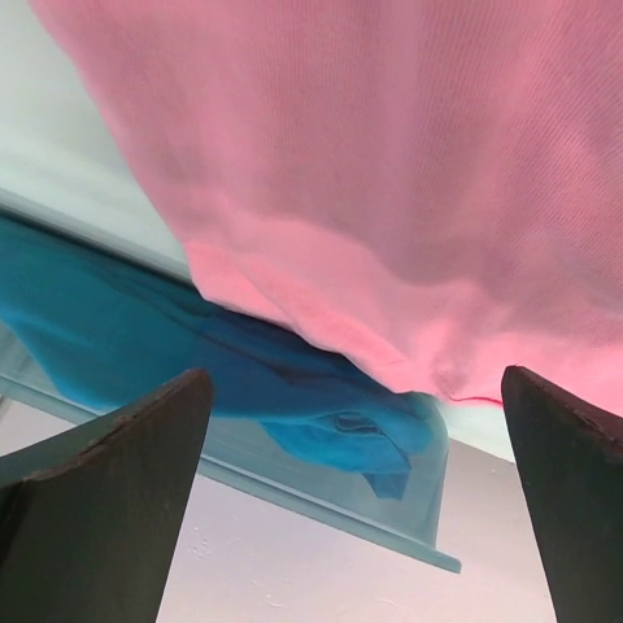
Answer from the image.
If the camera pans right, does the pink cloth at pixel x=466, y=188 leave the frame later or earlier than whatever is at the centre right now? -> Later.
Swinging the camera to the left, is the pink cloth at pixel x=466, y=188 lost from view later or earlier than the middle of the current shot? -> Earlier.
